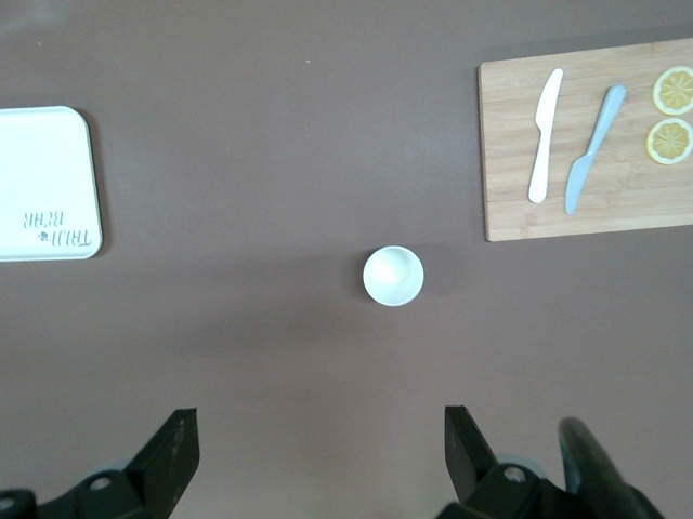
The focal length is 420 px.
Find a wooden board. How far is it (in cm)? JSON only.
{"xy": [631, 191], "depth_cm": 56.3}
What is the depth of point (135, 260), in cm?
62.4
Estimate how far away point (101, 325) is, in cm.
64.3
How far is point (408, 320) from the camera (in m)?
0.62
